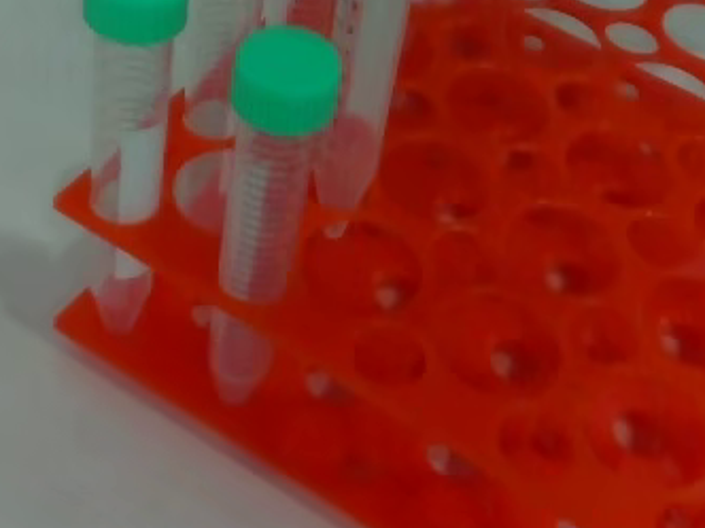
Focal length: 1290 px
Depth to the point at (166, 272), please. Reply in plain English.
282 mm, roughly.

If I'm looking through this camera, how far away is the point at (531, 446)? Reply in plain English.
Maybe 280 mm.

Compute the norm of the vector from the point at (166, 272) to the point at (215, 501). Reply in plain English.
It comes to 58 mm.

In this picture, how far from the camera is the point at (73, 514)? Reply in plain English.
Estimated at 295 mm.

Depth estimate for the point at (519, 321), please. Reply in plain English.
Estimated at 304 mm.

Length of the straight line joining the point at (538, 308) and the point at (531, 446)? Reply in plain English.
About 37 mm, straight-line.

